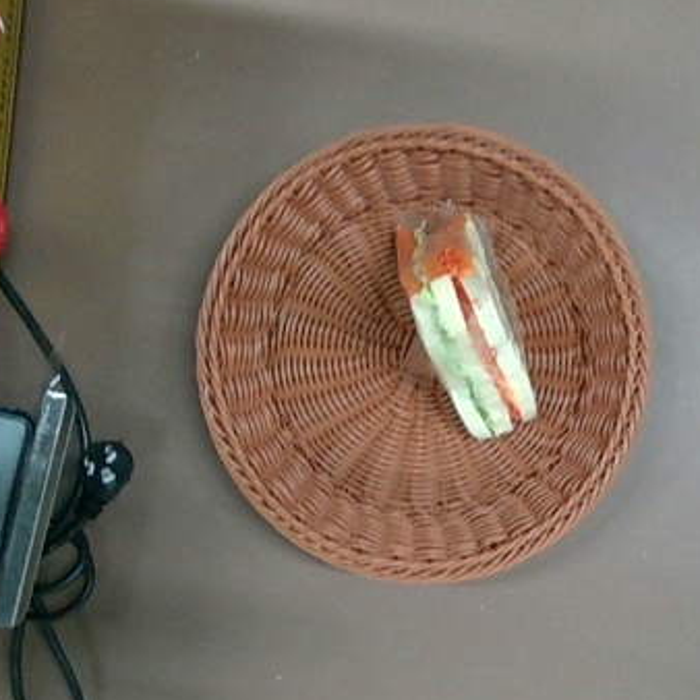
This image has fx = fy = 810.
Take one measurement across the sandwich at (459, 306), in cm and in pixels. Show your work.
Physical size ≈ 15.8 cm
Edges: (428, 209), (501, 434)
Size in the image = sqrt((501 - 428)^2 + (434 - 209)^2) = 237 px
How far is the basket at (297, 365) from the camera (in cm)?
51.7
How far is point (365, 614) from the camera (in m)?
0.582
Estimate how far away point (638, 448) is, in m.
0.579
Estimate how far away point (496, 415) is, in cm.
52.1
